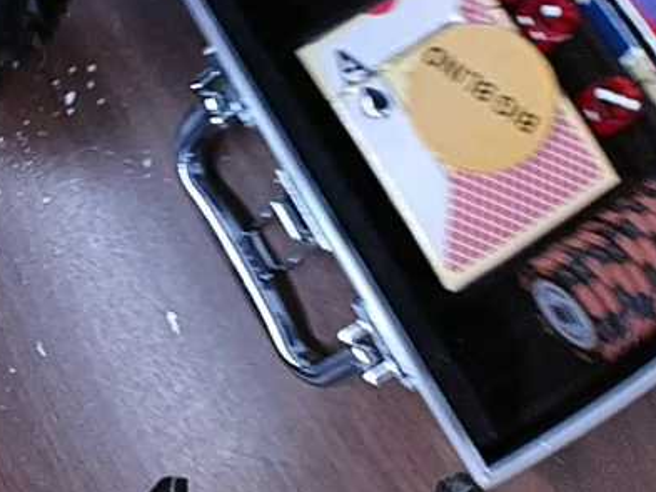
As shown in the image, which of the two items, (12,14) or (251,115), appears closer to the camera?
(12,14)

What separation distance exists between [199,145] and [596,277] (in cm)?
14.4

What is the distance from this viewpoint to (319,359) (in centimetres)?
18.7

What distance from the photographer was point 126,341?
210 mm

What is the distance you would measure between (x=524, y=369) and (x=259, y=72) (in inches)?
5.11

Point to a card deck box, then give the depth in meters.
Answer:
(523, 205), 0.164 meters

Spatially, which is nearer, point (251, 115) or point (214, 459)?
point (251, 115)

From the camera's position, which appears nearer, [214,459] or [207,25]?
[207,25]

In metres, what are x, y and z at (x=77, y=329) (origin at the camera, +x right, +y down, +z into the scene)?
(-0.101, 0.035, 0.213)

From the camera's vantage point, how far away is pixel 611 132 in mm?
172

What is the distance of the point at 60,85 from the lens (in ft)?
0.715

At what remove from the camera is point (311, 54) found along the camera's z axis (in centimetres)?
17.6

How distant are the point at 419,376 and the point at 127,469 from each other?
129 mm

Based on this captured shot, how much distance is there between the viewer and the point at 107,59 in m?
0.215

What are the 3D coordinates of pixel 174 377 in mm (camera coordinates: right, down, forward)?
(-58, 51, 206)

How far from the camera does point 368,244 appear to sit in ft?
0.532

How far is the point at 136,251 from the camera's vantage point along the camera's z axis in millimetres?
210

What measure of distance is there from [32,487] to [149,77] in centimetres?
18.8
